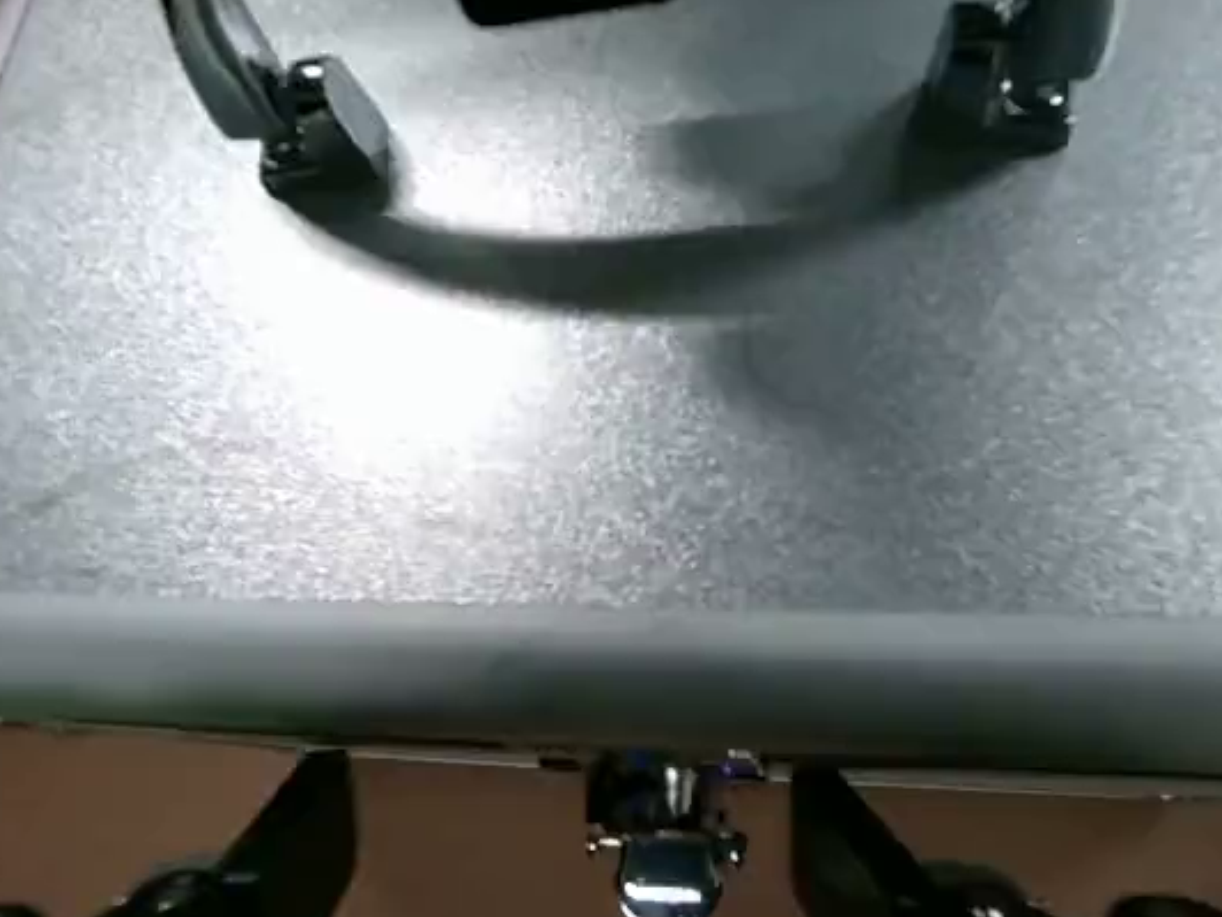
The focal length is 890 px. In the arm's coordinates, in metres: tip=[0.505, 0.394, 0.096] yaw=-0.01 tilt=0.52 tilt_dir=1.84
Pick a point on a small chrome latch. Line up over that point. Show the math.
Small chrome latch: at (669, 867)
Going straight down, the gripper lands at: (581, 770)
Offset right in the image ≈ 0.016 m
Offset up in the image ≈ -0.016 m
Image right, in the arm's axes = (cos(yaw), sin(yaw)) = (cos(-0.01), sin(-0.01)) = (1.000, -0.010)
Image up, in the arm's axes = (-sin(yaw), cos(yaw)) = (0.010, 1.000)
Move = offset right × image right + offset up × image up = 0.016 × (1.000, -0.010) + (-0.016) × (0.010, 1.000) = (0.016, -0.016) m
Target = tip + move = (0.505, 0.394) + (0.016, -0.016) = (0.521, 0.378) m
Distance to move = √(0.016² + (-0.016)²) = 0.023 m
Lined up to begin with (within 0.02 m)? 0.023 ≥ 0.02, so no
